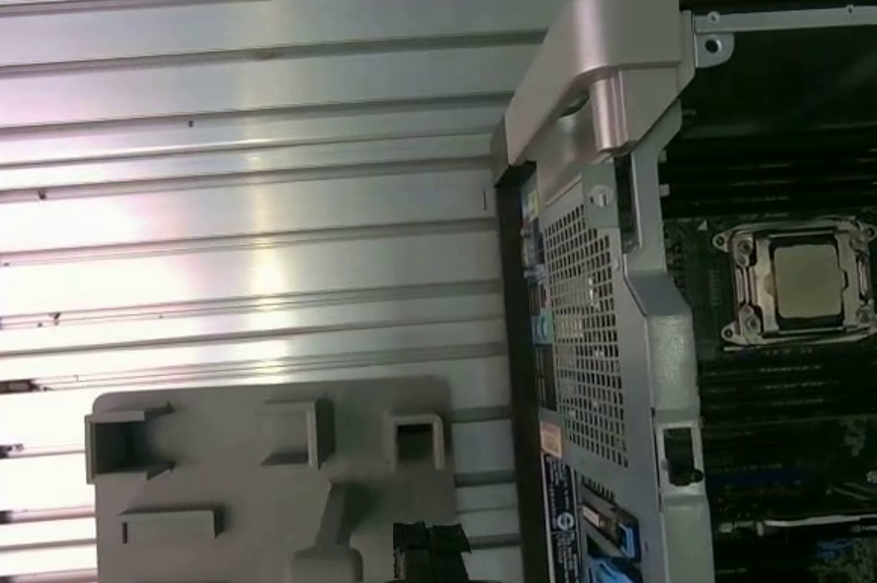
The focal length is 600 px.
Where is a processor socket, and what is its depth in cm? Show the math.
Location: (802, 275)
Edges: (793, 222), (799, 340)
Span in the image = sqrt((799 - 793)^2 + (340 - 222)^2) = 118 px
Real span ≈ 7.2 cm
Distance = focal length * real span / span in the image = 600 * 7.2 / 118 = 36.6 cm
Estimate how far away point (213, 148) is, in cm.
37.6
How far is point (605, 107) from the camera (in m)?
0.218
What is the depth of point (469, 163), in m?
0.378
